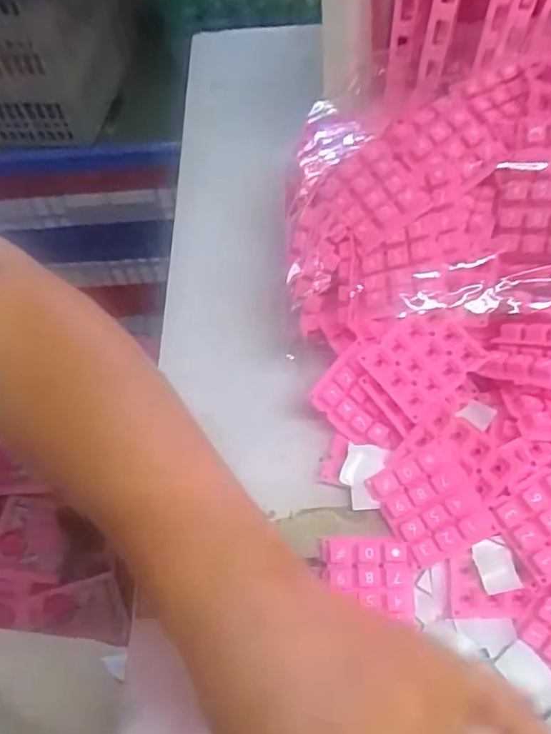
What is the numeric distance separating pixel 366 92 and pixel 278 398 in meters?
0.224

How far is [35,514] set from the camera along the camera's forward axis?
1011mm

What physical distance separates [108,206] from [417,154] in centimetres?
82.7

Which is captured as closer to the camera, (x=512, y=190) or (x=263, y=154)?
(x=512, y=190)

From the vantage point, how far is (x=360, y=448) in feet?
1.077

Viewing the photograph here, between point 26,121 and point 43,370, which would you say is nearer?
point 43,370

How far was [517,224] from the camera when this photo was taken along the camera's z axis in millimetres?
354

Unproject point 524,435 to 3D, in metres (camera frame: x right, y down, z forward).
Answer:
(0.137, 0.038, 0.302)

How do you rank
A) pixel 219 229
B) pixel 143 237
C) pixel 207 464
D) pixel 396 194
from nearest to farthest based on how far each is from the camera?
pixel 207 464 → pixel 396 194 → pixel 219 229 → pixel 143 237

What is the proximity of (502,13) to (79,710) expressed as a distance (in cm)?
53.4

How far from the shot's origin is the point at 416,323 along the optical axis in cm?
33.6

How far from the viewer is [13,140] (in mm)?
1822

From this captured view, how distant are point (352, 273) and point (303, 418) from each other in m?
0.095

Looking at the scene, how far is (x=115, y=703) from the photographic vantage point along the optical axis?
35.0 centimetres

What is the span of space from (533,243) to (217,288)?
0.224 meters

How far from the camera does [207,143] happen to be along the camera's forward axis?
0.554 meters

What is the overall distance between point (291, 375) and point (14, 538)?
0.821 m

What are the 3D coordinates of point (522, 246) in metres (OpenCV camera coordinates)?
(0.152, -0.072, 0.357)

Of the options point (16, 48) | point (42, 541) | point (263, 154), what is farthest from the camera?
point (16, 48)

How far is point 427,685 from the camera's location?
15.9cm

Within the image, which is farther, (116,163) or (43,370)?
(116,163)

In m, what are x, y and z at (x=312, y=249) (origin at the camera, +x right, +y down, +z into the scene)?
(0.023, -0.069, 0.358)

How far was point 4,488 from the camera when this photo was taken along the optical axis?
1033 mm
